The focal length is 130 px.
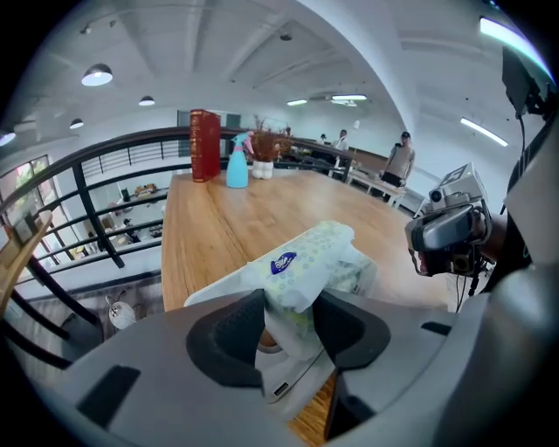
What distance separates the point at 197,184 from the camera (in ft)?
1.453

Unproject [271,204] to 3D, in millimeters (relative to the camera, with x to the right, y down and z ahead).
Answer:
(-43, -60, 403)

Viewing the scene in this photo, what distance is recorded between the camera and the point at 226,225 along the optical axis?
11.09 inches

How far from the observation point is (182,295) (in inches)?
5.48

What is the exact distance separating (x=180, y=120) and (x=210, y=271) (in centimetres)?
664.2

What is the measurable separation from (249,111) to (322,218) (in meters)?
6.412

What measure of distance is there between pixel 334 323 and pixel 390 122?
5436mm

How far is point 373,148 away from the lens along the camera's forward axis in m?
3.566

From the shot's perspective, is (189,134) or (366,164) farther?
(366,164)

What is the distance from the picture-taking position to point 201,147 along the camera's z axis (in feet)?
1.303

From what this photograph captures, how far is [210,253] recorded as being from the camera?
8.26 inches

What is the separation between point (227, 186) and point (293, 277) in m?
0.476

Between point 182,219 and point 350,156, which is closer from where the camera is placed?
point 182,219

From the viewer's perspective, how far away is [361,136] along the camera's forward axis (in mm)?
3693

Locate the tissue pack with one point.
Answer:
(307, 260)

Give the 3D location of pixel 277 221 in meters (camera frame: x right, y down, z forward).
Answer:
(-0.020, -0.007, 0.333)

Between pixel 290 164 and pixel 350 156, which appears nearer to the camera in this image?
pixel 290 164

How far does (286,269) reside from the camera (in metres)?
0.097
